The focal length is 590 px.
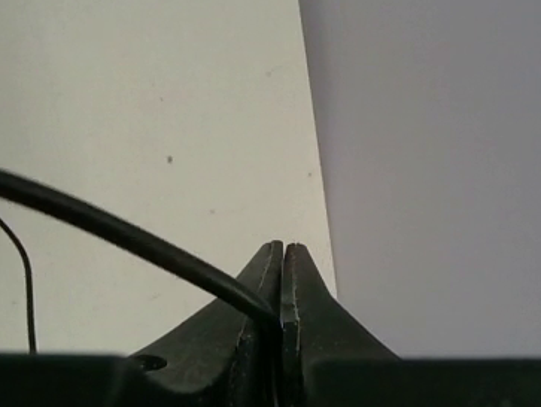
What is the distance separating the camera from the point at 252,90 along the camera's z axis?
62.3 centimetres

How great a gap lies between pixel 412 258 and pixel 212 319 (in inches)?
24.10

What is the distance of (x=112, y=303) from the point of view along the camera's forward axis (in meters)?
0.516

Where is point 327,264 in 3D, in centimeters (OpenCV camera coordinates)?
(7.3, 7.8, 74.9)

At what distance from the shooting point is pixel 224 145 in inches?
23.54

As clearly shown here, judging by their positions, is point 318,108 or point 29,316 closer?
point 29,316

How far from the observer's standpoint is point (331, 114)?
27.37 inches

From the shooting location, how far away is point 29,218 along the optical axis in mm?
459

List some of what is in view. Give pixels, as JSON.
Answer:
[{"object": "cord", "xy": [54, 207]}]

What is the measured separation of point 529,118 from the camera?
0.540 m

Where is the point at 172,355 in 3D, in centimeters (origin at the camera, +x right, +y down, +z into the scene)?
(-1.3, 2.0, 7.9)

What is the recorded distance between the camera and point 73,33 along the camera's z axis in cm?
47.4

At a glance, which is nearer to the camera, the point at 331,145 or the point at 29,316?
the point at 29,316

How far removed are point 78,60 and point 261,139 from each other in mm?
220

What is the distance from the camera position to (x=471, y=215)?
61.1 centimetres

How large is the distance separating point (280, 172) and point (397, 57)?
17.9 cm

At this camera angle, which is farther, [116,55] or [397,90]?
[397,90]

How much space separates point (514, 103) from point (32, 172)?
0.433 m
